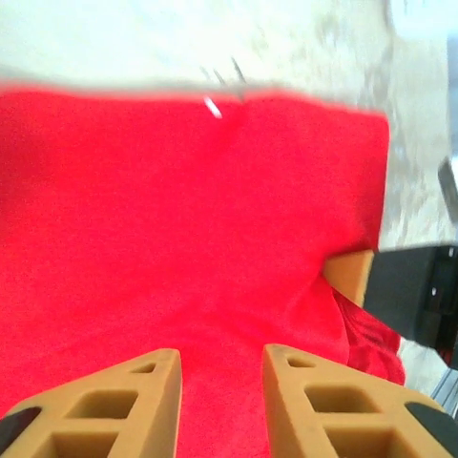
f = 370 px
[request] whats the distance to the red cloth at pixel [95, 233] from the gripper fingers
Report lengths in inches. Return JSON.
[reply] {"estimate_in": 3.3}
